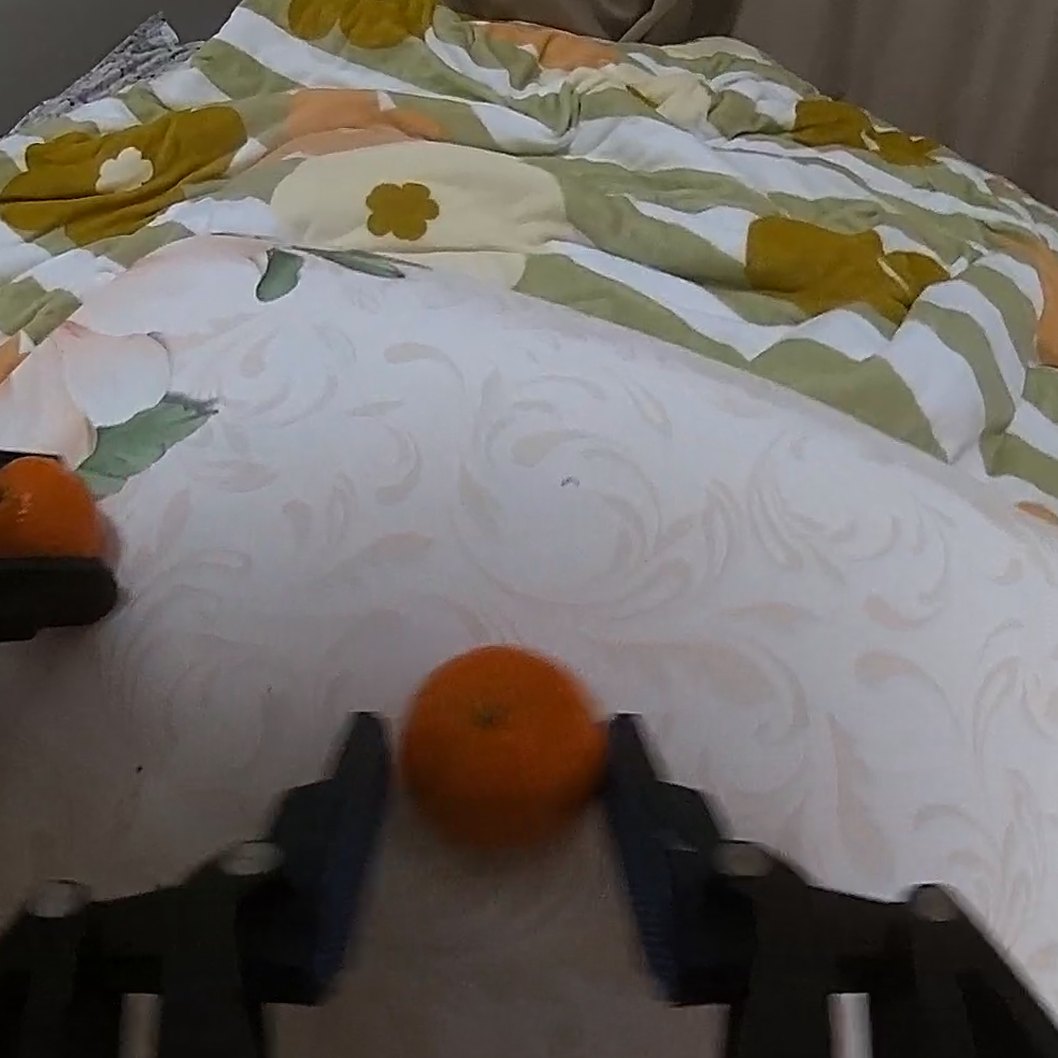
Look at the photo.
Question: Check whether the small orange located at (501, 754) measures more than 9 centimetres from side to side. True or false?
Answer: false

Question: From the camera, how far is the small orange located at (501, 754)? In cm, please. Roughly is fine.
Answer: 10 centimetres

